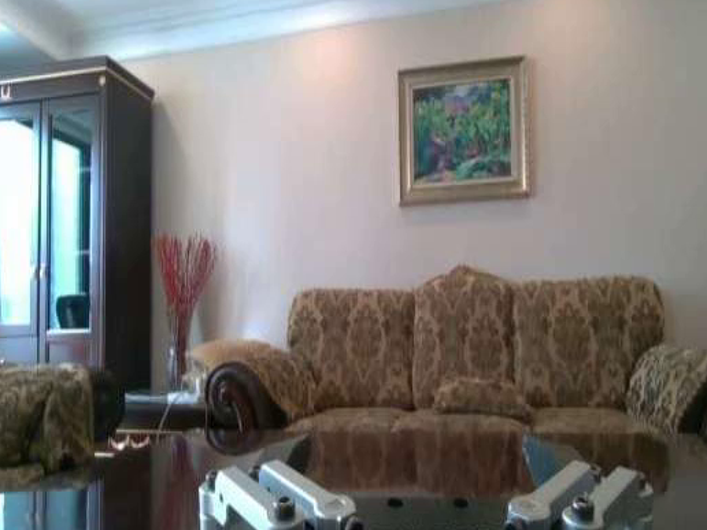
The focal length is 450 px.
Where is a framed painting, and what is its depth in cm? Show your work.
Location: (462, 110)
Edge pixels: (399, 132), (527, 128)
Span in the image = sqrt((527 - 399)^2 + (132 - 128)^2) = 128 px
Physical span: about 78.6 cm
Distance = focal length * physical span / span in the image = 450 * 78.6 / 128 = 276.3 cm
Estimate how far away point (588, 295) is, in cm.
232.1
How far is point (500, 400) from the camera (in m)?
1.939
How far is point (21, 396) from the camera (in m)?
1.486
